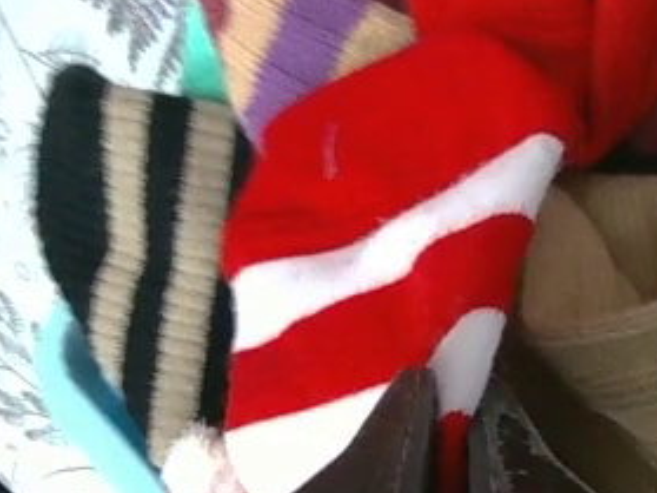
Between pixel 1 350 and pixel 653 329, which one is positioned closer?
pixel 653 329

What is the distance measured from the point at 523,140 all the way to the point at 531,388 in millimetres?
36

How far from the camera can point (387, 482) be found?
0.10 meters

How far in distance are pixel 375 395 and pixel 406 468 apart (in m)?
0.05

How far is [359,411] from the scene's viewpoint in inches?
6.01

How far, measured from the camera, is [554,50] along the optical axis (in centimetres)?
16.0

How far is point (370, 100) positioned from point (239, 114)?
0.133ft

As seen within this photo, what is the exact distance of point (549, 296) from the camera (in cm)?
15.2

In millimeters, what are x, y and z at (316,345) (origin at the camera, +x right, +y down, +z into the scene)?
(-1, 16, 163)

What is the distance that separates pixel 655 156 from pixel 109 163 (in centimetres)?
10.7

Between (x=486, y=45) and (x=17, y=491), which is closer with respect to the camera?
(x=486, y=45)

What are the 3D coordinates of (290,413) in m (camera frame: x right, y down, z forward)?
(-0.006, 0.027, 0.166)

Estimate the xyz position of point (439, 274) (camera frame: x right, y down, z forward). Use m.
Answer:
(0.016, 0.004, 0.143)

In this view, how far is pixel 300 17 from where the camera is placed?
17.8cm

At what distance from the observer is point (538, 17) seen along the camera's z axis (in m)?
0.16

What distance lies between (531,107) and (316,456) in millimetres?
63

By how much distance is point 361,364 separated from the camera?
0.507 feet

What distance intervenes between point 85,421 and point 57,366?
1.5 cm

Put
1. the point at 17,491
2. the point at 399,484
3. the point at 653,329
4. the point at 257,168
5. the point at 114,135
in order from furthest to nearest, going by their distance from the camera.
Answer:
the point at 17,491 → the point at 114,135 → the point at 257,168 → the point at 653,329 → the point at 399,484

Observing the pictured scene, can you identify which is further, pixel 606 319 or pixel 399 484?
pixel 606 319

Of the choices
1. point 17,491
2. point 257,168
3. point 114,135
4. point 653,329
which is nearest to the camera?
point 653,329

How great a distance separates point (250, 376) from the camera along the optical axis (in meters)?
0.17

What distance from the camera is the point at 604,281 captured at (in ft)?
0.51
